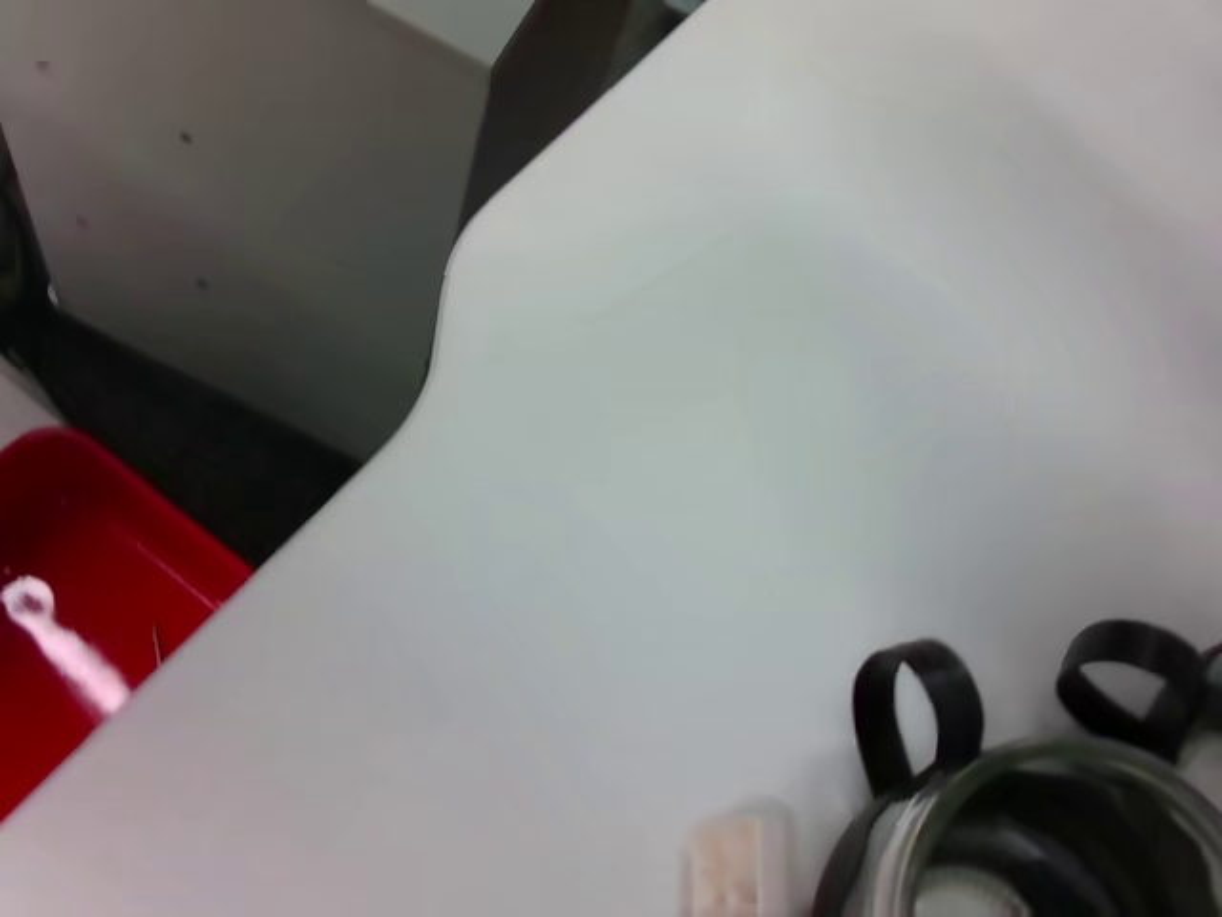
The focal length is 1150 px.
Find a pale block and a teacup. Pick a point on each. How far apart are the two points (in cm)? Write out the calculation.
Pale block: pixel (736, 870), depth: about 21.4 cm
Teacup: pixel (1041, 831), depth: about 21.8 cm
Offset in the image plane: about 5.8 cm
Depth offset = 21.8 - 21.4 = 0.4 cm
Distance = sqrt(offset in the image plane^2 + depth offset^2) = sqrt(5.8^2 + 0.4^2) = 5.8 cm
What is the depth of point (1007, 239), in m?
0.302
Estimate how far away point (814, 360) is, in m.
0.273
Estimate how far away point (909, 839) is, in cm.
18.9
